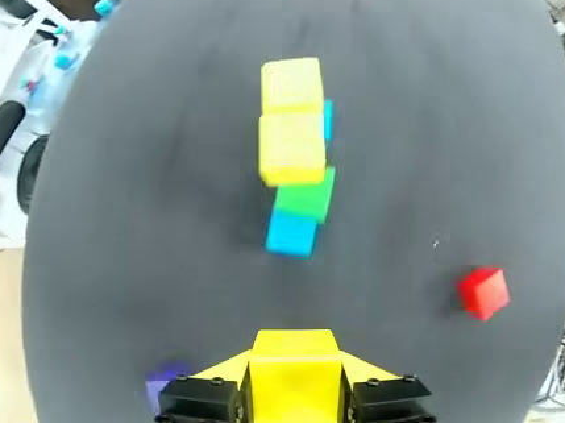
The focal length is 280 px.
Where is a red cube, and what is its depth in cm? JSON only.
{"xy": [482, 289], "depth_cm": 17.7}
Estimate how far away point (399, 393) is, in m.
0.072
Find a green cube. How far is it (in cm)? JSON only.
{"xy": [306, 200], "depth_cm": 15.8}
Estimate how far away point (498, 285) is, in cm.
17.6
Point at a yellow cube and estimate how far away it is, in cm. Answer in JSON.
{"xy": [291, 145], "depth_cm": 12.6}
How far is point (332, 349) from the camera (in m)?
0.102
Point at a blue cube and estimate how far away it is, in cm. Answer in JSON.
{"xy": [291, 233], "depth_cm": 18.7}
